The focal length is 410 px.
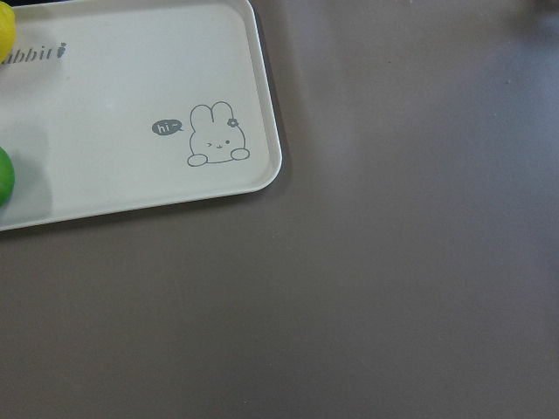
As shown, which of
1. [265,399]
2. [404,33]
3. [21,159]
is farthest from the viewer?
[404,33]

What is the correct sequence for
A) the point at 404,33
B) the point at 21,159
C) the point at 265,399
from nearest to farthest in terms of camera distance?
the point at 265,399
the point at 21,159
the point at 404,33

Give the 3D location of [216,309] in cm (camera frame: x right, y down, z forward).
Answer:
(-5.7, 8.7, 36.3)

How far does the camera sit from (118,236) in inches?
14.52

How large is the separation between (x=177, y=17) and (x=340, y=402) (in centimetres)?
40.8

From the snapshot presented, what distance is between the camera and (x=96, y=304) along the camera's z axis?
13.96 inches

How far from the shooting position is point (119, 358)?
1.139ft

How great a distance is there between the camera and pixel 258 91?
41.1cm

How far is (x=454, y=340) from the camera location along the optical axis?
1.236ft

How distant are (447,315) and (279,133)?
0.24 m

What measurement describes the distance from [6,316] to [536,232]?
1.643 feet

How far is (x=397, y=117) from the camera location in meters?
0.42

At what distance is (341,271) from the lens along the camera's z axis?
381 mm

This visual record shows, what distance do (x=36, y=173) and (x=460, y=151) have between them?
0.41m

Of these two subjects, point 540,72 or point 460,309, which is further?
point 540,72

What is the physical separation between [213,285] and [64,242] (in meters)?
0.14

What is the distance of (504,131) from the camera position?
429 millimetres

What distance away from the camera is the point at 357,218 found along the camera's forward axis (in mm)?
394

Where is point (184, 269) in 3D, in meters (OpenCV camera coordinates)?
(-0.086, 0.052, 0.368)

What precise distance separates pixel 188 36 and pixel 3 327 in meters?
0.32

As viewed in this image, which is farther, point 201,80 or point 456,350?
point 201,80

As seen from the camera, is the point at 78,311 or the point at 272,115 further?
the point at 272,115

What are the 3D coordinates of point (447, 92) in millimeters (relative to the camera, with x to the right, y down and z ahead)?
(179, -128, 433)
